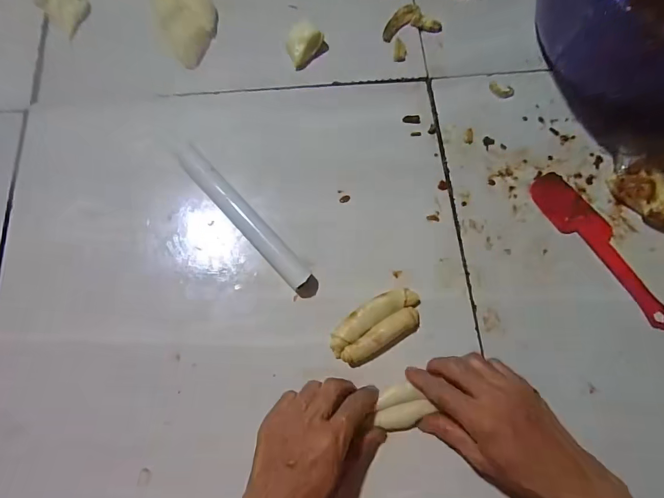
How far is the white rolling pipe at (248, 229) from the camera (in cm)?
40.1
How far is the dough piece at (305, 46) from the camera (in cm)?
47.0
